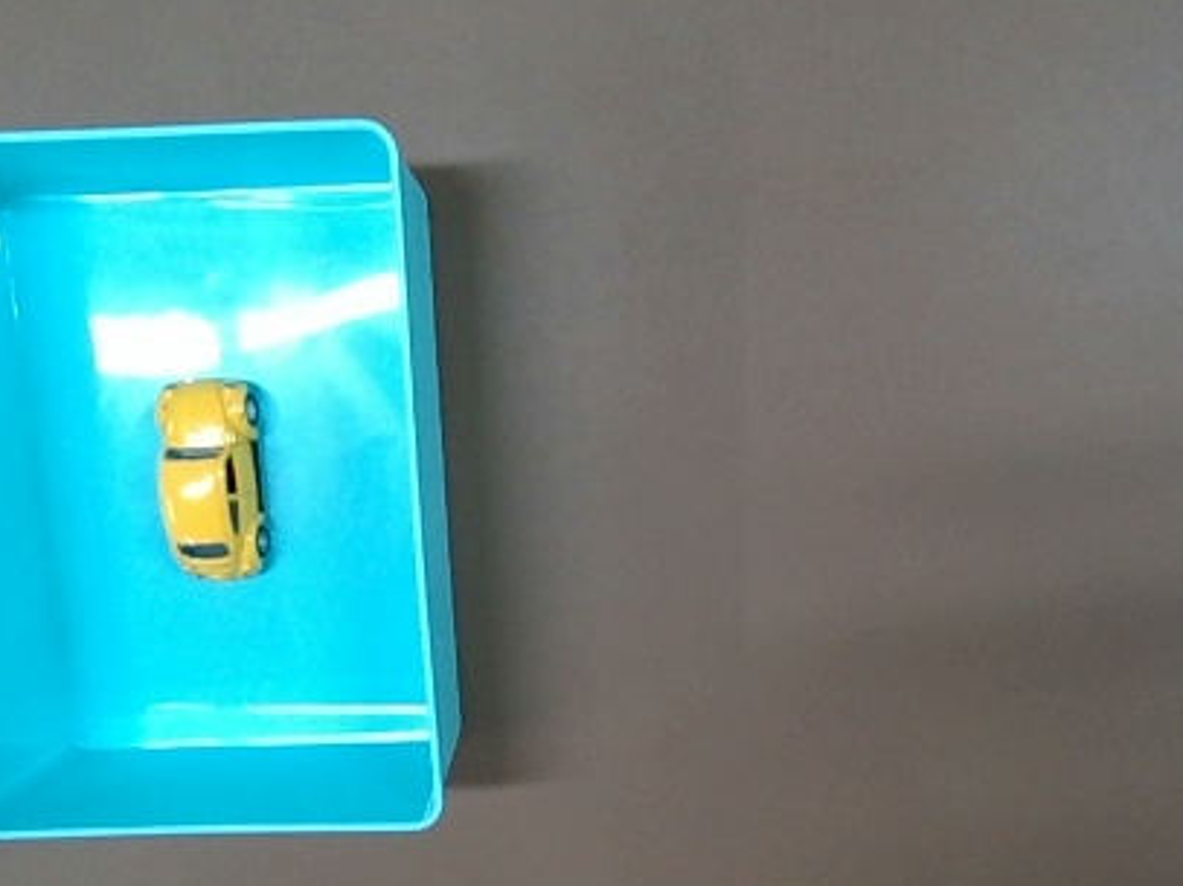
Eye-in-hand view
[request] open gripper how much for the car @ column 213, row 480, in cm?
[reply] 4.7 centimeters
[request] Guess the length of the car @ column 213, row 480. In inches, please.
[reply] 4.1 inches
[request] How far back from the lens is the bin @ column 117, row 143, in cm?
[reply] 48.4 centimeters
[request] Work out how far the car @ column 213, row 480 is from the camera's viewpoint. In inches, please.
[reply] 22.3 inches
